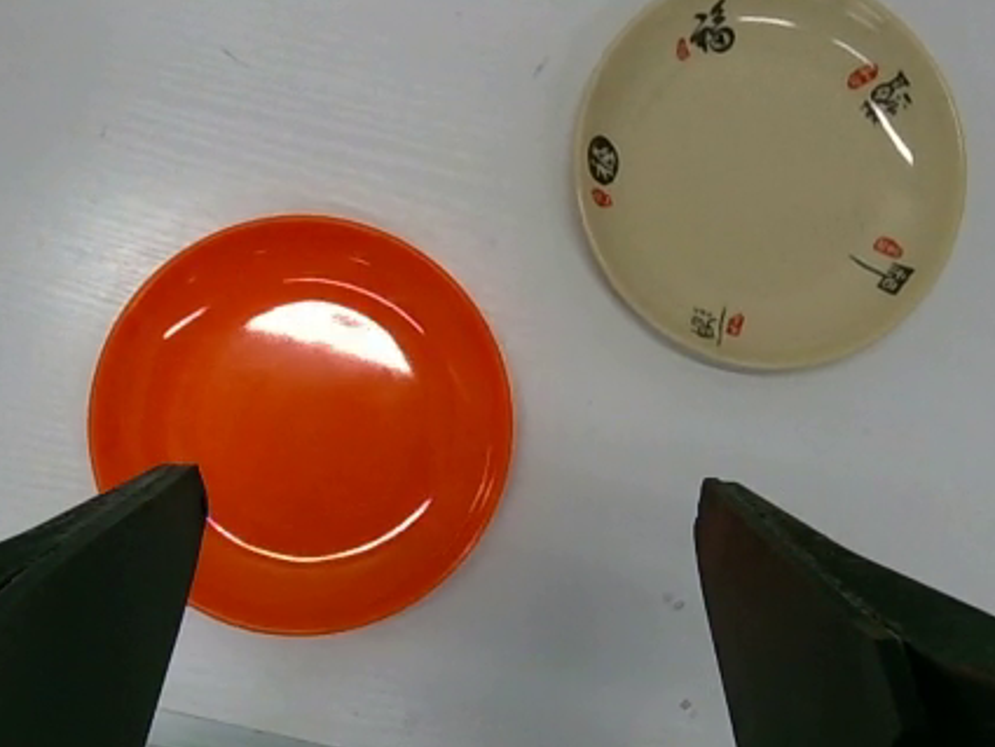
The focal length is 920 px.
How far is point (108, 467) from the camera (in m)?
0.324
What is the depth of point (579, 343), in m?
0.351
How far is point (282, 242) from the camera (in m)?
0.331
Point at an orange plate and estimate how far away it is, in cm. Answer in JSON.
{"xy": [300, 357], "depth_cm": 34.0}
